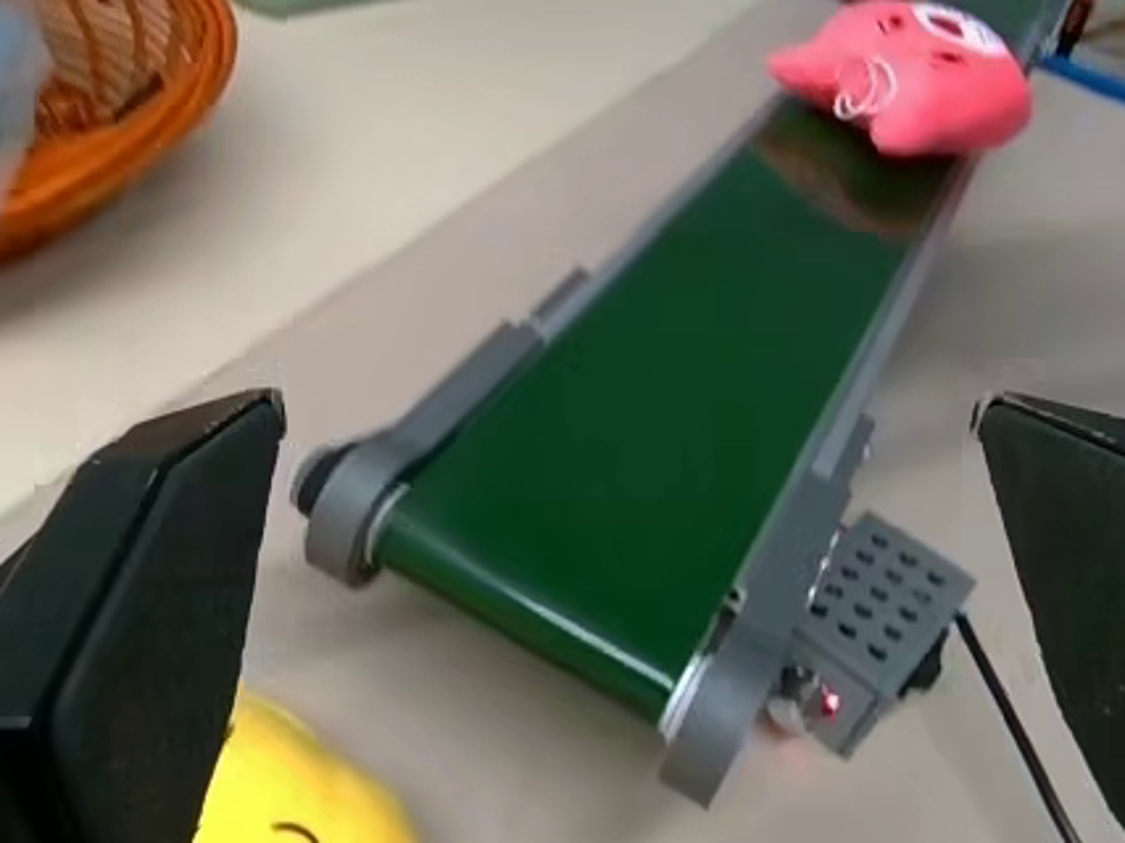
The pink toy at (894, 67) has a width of eight centimetres.
